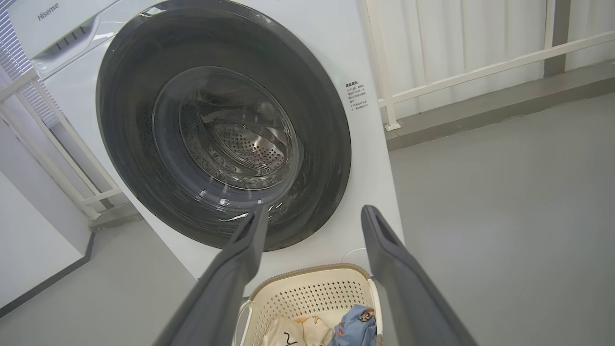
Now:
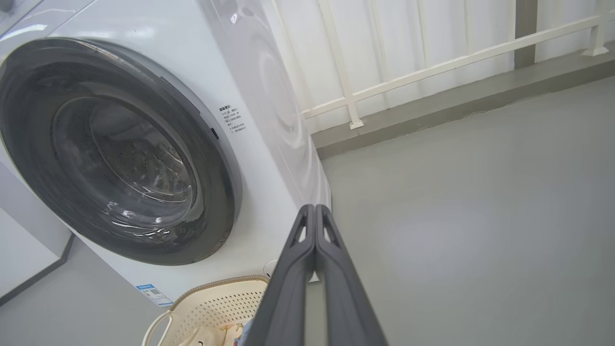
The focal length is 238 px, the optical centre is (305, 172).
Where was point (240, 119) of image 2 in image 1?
[364, 96]
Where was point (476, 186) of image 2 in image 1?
[536, 181]
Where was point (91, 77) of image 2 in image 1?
[227, 43]
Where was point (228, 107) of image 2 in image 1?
[355, 83]
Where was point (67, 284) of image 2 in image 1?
[93, 284]
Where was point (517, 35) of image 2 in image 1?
[554, 44]
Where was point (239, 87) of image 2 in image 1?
[369, 63]
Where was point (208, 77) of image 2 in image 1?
[342, 52]
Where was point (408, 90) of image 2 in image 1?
[443, 94]
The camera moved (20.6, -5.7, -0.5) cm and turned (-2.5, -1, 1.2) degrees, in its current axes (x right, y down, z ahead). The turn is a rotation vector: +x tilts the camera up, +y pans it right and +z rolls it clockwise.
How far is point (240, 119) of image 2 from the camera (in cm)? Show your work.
In image 1: (364, 96)
Lens distortion: small
With the camera's turn undone = (364, 96) rotated by (2.5, 1, -1.2) degrees = (368, 83)
Shift in x = 368 - 240 = 128 px
Pixels from centre = 368 - 305 = 63 px
Depth = (focal length · move right - pixels from centre · move ahead) / shift = (238 · 20.6 - 63 · (-0.5)) / 128 = (4902.8 - (-31.5)) / 128 = 4934.3 / 128 = 38.5 cm
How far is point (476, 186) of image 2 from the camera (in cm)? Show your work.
In image 1: (536, 181)
Lens distortion: too large to triangulate
Depth by eye ≈ 67.4 cm
